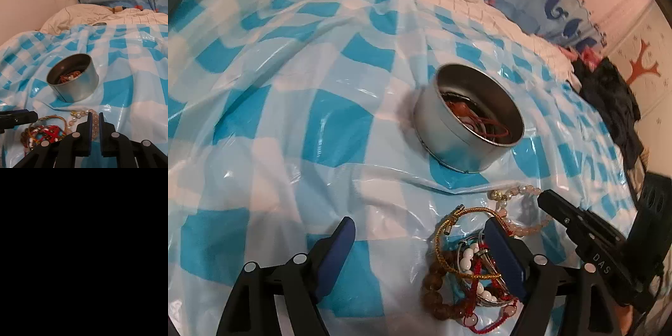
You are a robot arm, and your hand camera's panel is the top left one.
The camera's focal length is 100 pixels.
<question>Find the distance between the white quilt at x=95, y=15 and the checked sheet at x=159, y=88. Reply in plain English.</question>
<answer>I get 90.4 cm.</answer>
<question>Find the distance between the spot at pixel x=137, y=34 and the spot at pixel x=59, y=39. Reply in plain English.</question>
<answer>I get 44.0 cm.</answer>
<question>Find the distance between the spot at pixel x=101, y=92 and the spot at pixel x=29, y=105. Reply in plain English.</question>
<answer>I get 18.4 cm.</answer>
